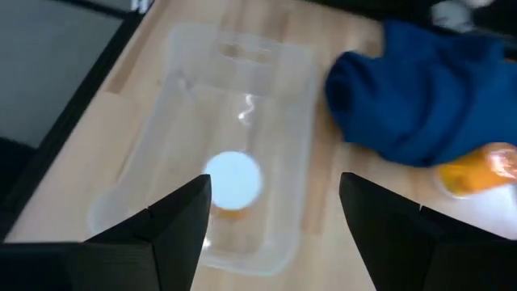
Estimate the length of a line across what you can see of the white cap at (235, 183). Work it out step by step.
Real size ≈ 4.6 cm
Edge pixels: (226, 151), (242, 207)
Size in pixels = √((242 − 226)² + (207 − 151)²) = 58 px
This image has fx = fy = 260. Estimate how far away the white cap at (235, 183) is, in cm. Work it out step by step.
Distance = focal length × real size ÷ size in pixels = 260 × 4.6 ÷ 58 = 20.6 cm
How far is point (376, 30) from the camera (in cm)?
39.2
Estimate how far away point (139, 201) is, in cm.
25.2
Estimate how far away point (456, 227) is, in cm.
6.2
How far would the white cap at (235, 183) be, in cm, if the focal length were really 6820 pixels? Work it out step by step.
Distance = focal length × real size ÷ size in pixels = 6820 × 4.6 ÷ 58 = 540.9 cm
